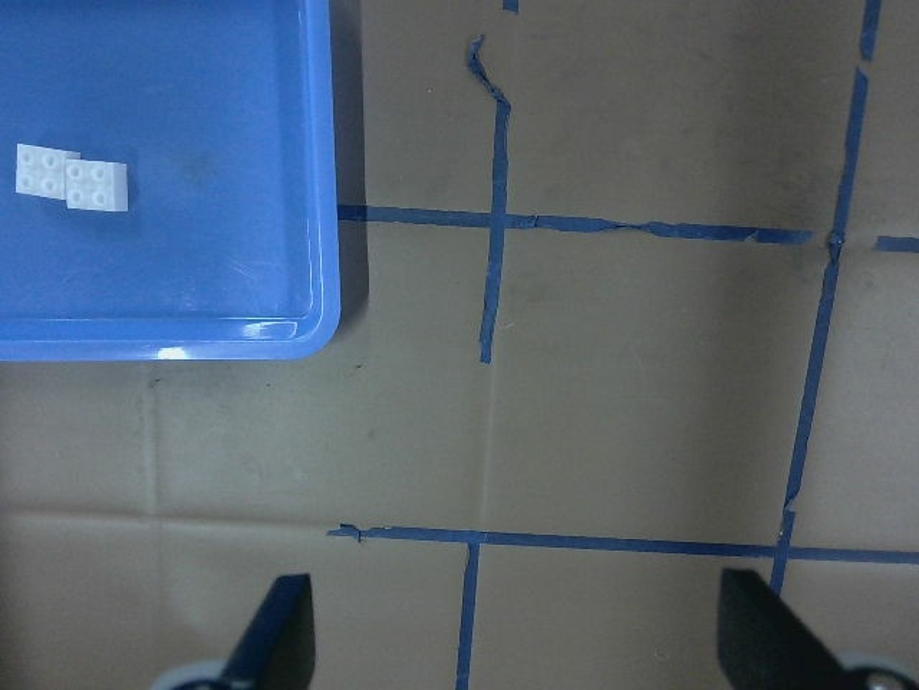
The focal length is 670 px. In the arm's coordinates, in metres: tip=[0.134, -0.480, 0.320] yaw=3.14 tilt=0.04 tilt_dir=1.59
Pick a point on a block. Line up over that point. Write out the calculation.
Block: at (39, 166)
Going straight down, the gripper lands at: (479, 358)
Offset right in the image ≈ -0.289 m
Offset up in the image ≈ 0.141 m
Image right, in the arm's axes = (cos(yaw), sin(yaw)) = (cos(3.14), sin(3.14)) = (-1.000, 0.002)
Image up, in the arm's axes = (-sin(yaw), cos(yaw)) = (-0.002, -1.000)
Move = offset right · image right + offset up · image up = -0.289 · (-1.000, 0.002) + 0.141 · (-0.002, -1.000) = (0.289, -0.142) m
Target = tip + move = (0.134, -0.480) + (0.289, -0.142) = (0.423, -0.622) m
Length of the move = √(0.289² + (-0.142)²) = 0.322 m
Already lined up (within 0.02 m)? 0.322 ≥ 0.02, so no
